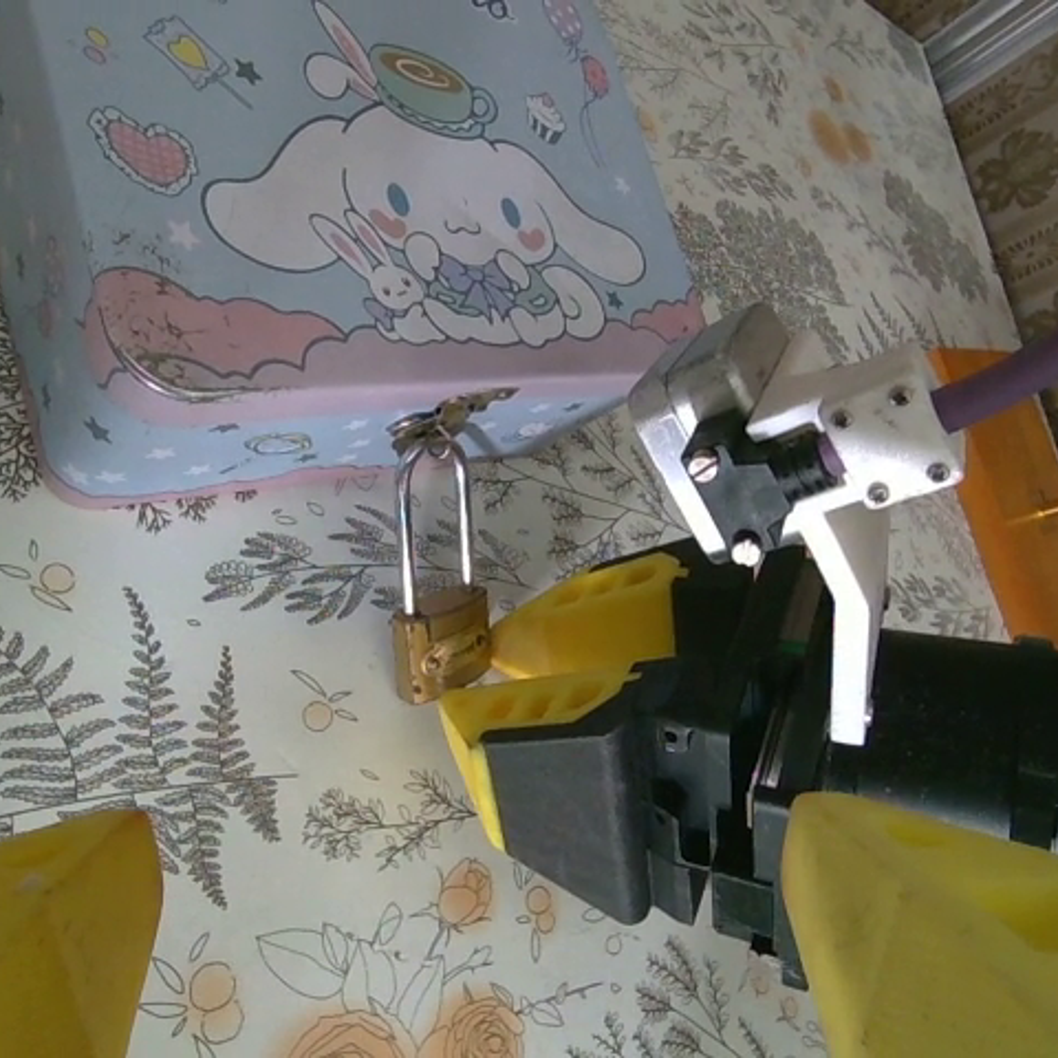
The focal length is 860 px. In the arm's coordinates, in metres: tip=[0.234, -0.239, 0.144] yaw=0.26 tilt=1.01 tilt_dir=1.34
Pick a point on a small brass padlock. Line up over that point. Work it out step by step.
Small brass padlock: pixel (444, 627)
Spot straight below the gripper: (125, 867)
Offset right in the picture ≈ 0.070 m
Offset up in the picture ≈ 0.061 m
Picture right, in the arm's axes = (cos(yaw), sin(yaw)) = (cos(0.26), sin(0.26)) = (0.966, 0.257)
Picture up, in the arm's axes = (-sin(yaw), cos(yaw)) = (-0.257, 0.966)
Move = offset right × picture right + offset up × picture up = 0.070 × (0.966, 0.257) + 0.061 × (-0.257, 0.966) = (0.052, 0.077) m
Target = tip + move = (0.234, -0.239) + (0.052, 0.077) = (0.286, -0.162) m
Distance to move = √(0.052² + 0.077²) = 0.093 m
Already lined up (within 0.02 m)? 0.093 ≥ 0.02, so no
